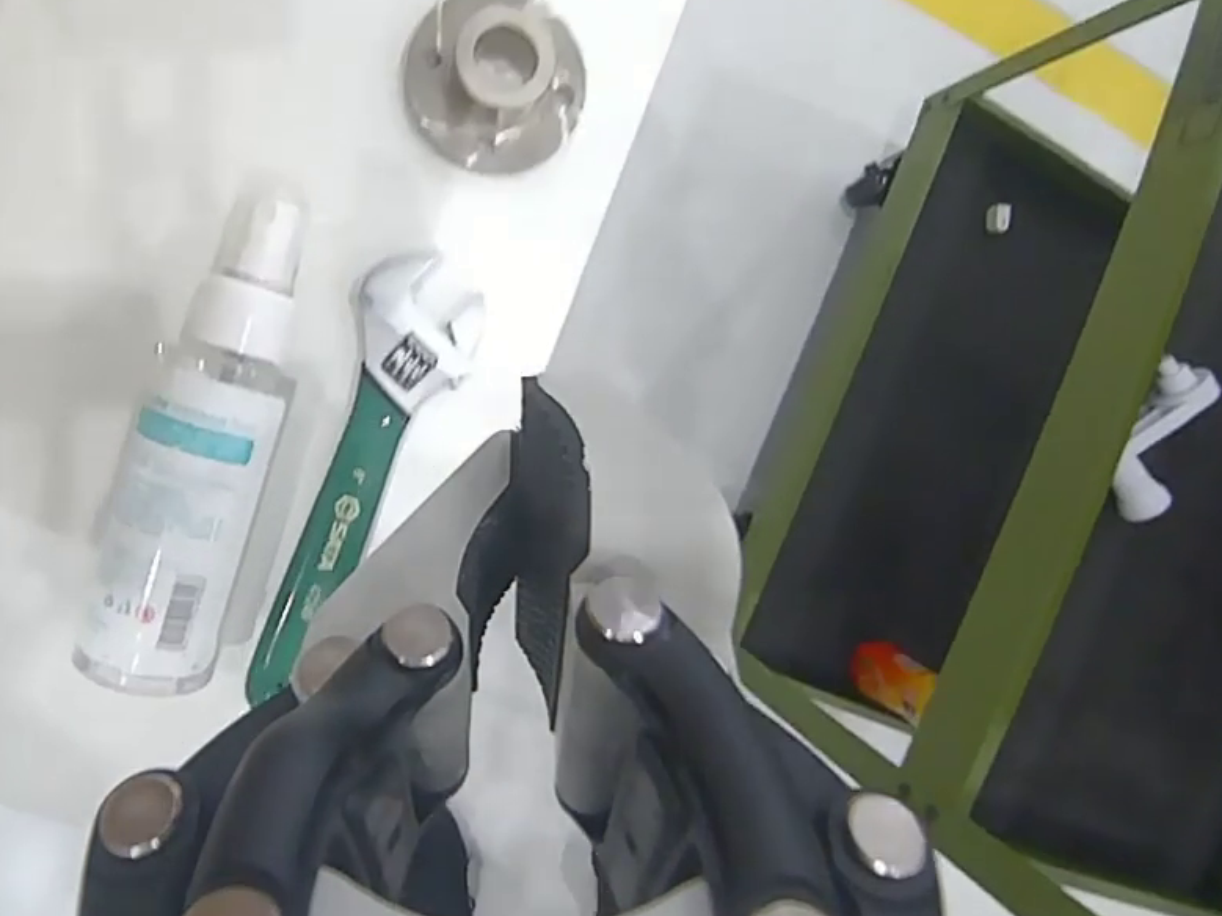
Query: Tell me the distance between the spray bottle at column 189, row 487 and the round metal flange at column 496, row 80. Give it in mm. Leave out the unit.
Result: 143
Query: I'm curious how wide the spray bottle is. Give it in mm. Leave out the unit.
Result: 37
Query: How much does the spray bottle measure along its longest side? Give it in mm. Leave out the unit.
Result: 141
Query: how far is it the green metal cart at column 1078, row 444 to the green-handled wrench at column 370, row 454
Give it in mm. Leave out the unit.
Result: 484
